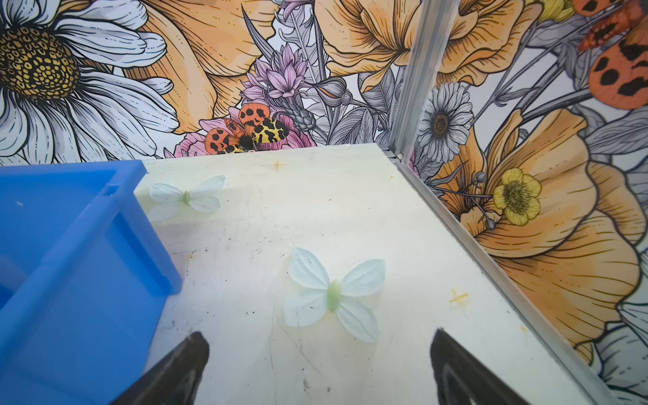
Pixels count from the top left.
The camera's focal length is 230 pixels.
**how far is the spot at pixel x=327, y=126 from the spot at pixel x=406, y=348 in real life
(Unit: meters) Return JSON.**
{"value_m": 0.371}

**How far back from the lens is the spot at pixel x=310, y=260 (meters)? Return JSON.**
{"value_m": 0.248}

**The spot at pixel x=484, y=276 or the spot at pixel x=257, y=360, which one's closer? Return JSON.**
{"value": "spot at pixel x=257, y=360"}

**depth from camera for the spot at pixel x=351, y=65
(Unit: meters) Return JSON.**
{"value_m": 0.385}

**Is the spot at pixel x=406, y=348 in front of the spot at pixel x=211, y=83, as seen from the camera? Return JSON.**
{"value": true}

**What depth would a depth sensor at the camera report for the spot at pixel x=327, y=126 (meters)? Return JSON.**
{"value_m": 0.445}

